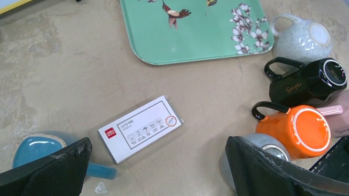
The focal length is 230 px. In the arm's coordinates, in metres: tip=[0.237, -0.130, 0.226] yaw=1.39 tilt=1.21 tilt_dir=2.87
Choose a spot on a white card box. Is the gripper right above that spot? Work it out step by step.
White card box: pixel (138, 128)
Going straight down, the gripper lands at: (136, 169)
Offset right in the image ≈ -0.002 m
Offset up in the image ≈ 0.056 m
Image right, in the arm's axes = (cos(yaw), sin(yaw)) = (cos(1.39), sin(1.39)) = (0.180, 0.984)
Image up, in the arm's axes = (-sin(yaw), cos(yaw)) = (-0.984, 0.180)
Move = offset right × image right + offset up × image up = -0.002 × (0.180, 0.984) + 0.056 × (-0.984, 0.180) = (-0.055, 0.008) m
New position = tip + move = (0.237, -0.130) + (-0.055, 0.008) = (0.182, -0.122) m
Length of the move = √((-0.055)² + 0.008²) = 0.056 m
Lined up (within 0.02 m)? 0.056 ≥ 0.02, so no
